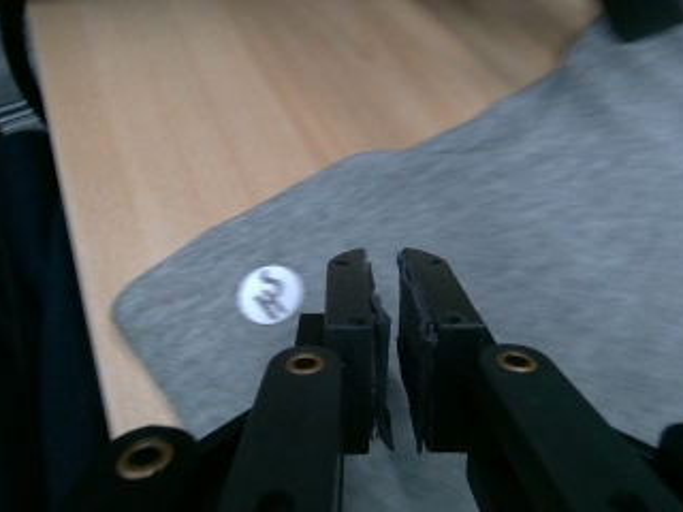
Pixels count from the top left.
distance camera to the logo:
5.3 inches
breadth of the logo:
0.8 inches
